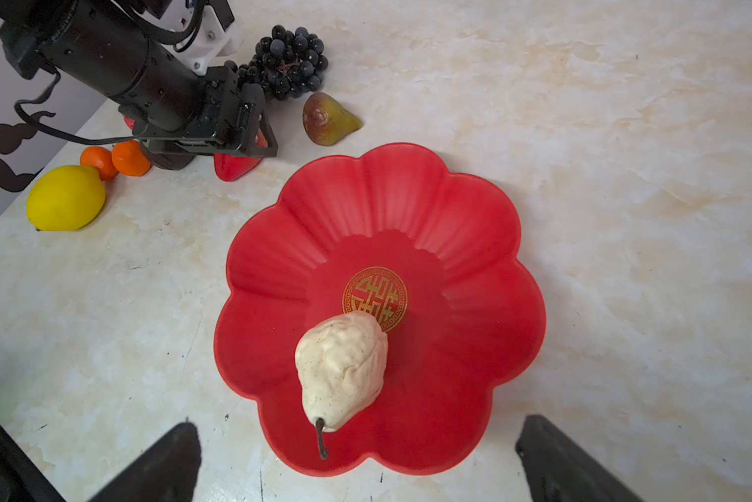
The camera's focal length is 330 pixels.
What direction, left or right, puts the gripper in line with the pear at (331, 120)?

Left, no doubt.

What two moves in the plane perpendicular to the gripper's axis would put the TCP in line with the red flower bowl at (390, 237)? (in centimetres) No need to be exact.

It's 3 centimetres right and 5 centimetres down.

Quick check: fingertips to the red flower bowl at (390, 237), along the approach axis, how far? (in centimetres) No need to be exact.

Around 24 centimetres to go.

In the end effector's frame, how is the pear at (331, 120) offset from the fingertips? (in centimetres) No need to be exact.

It's 4 centimetres left, 4 centimetres up and 33 centimetres forward in the gripper's frame.

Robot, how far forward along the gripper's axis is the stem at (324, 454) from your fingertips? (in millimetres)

59 millimetres along the approach axis.

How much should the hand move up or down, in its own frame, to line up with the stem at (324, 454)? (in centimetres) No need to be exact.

For the arm to point straight at the stem at (324, 454), its up/down shift in the tool frame is 9 centimetres down.

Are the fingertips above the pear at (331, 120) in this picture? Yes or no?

No.

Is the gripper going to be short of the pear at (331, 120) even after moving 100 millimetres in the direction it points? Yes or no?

yes

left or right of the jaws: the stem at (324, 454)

The stem at (324, 454)? left.

